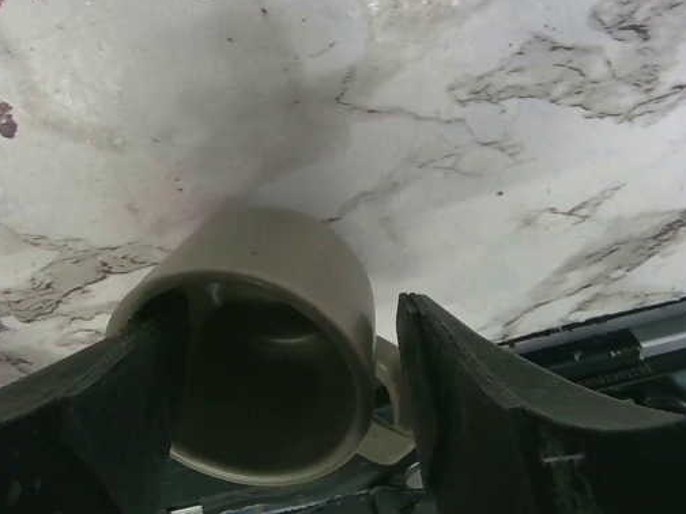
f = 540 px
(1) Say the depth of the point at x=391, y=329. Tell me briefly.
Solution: 8.2 inches.
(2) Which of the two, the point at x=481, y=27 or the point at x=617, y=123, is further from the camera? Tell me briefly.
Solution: The farther one is the point at x=617, y=123.
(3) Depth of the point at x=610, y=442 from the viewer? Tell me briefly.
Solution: 1.9 inches or so.
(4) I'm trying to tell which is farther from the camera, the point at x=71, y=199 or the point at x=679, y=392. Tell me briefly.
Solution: Probably the point at x=679, y=392.
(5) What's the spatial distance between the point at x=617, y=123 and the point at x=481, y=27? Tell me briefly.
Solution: 2.3 inches or so.
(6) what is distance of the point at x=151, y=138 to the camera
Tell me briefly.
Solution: I'd estimate 5.7 inches.
